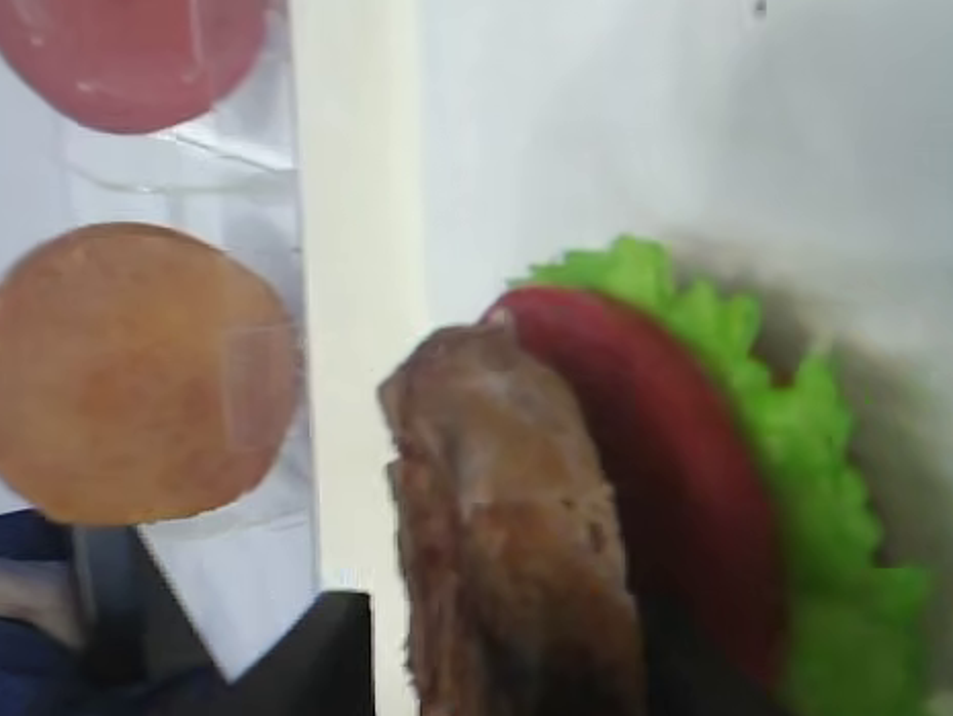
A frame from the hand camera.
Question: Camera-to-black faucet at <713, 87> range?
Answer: no black faucet in view

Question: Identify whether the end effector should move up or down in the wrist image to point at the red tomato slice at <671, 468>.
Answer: up

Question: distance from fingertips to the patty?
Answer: roughly 1.8 cm

